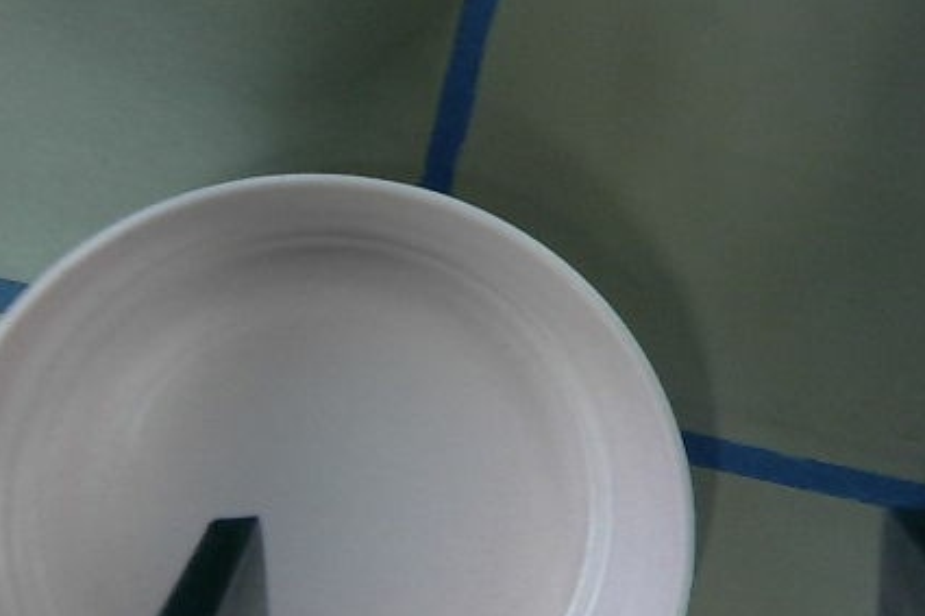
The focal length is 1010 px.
Should the end effector go left or right so it's aligned with the white plate at column 347, row 360?
a. right
b. left
Answer: b
From the tips of the fingers, how far forward along the approach axis is the white plate at column 347, row 360?
a. 110.7 centimeters
b. 29.0 centimeters
c. 56.7 centimeters
d. 14.9 centimeters
Answer: d
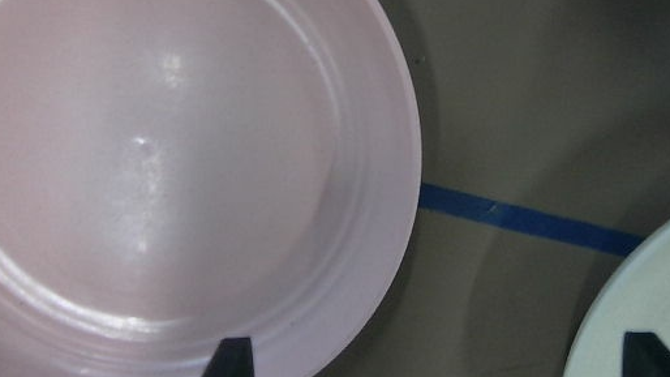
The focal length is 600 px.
Should the end effector go left or right so it's aligned with the pink plate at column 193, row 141?
a. left
b. right
Answer: a
From the tips of the fingers, how far forward along the approach axis is the pink plate?
a. 11.1 centimeters
b. 6.7 centimeters
Answer: b
